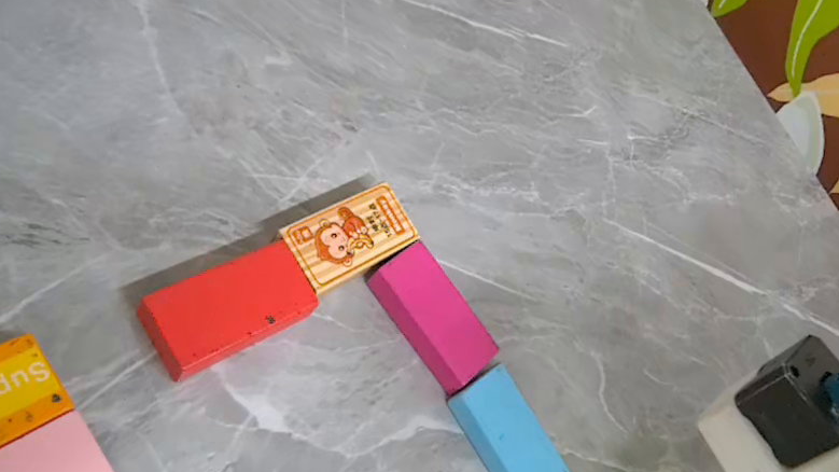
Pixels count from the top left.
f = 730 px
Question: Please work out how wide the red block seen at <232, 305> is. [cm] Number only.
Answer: 3.0

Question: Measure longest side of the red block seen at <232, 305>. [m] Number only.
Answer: 0.062

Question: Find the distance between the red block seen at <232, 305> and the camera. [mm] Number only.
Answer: 273

